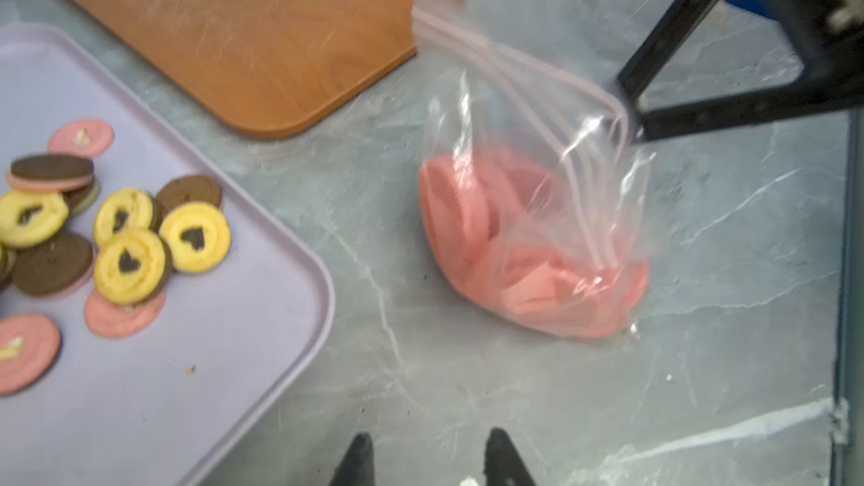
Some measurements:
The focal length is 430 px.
The hand is nearer to either the wooden tray located at (262, 4) or the lilac plastic tray located at (59, 471), and that one is the lilac plastic tray.
